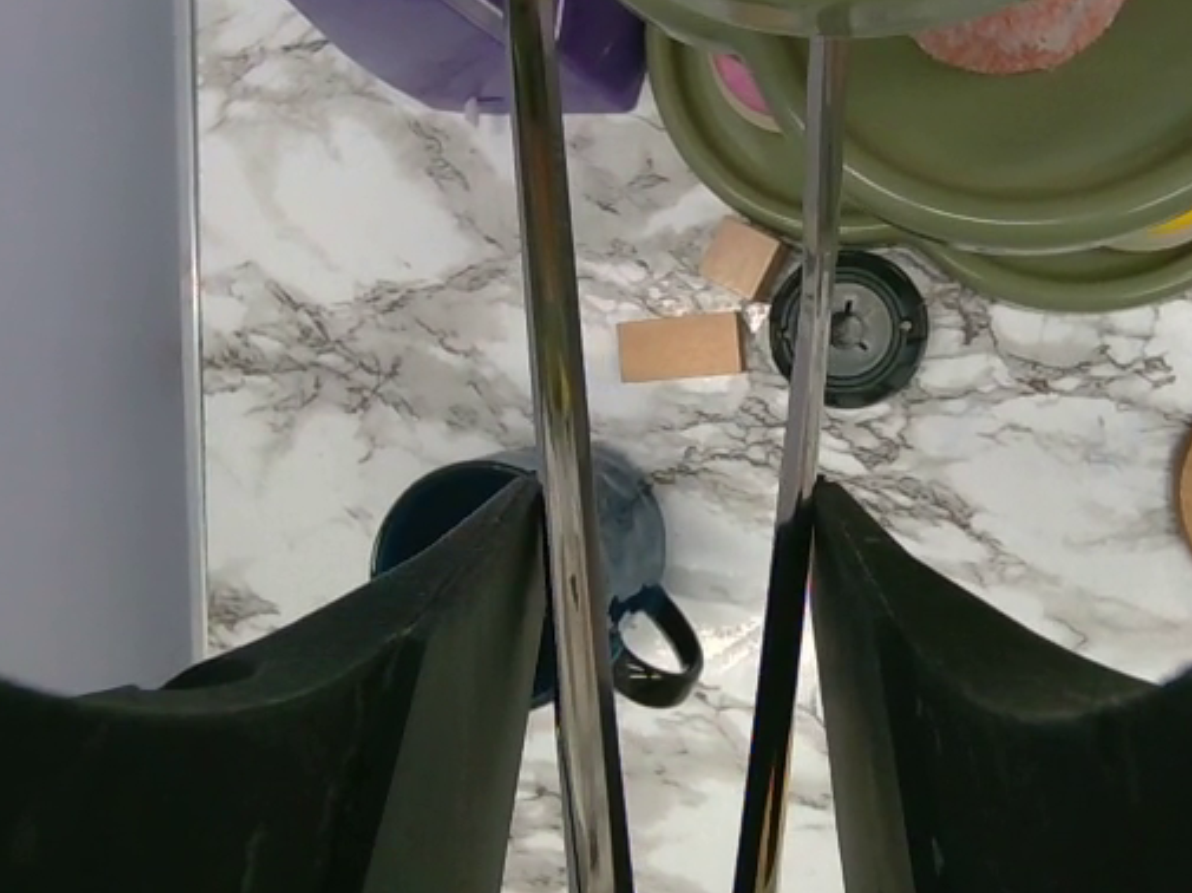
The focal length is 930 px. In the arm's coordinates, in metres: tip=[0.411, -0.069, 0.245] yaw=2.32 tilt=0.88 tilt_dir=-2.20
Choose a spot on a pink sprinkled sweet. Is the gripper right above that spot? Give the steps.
Pink sprinkled sweet: pixel (1035, 34)
Going straight down, the gripper lands at: (831, 426)
Gap right in the image ≈ 0.062 m
Gap up in the image ≈ 0.094 m
Image right, in the arm's axes = (cos(yaw), sin(yaw)) = (cos(2.32), sin(2.32)) = (-0.681, 0.732)
Image up, in the arm's axes = (-sin(yaw), cos(yaw)) = (-0.732, -0.681)
Move = gap right × image right + gap up × image up = 0.062 × (-0.681, 0.732) + 0.094 × (-0.732, -0.681) = (-0.111, -0.019) m
Target = tip + move = (0.411, -0.069) + (-0.111, -0.019) = (0.300, -0.088) m
Length of the move = √((-0.111)² + (-0.019)²) = 0.113 m
Lined up (within 0.02 m)? 0.113 ≥ 0.02, so no
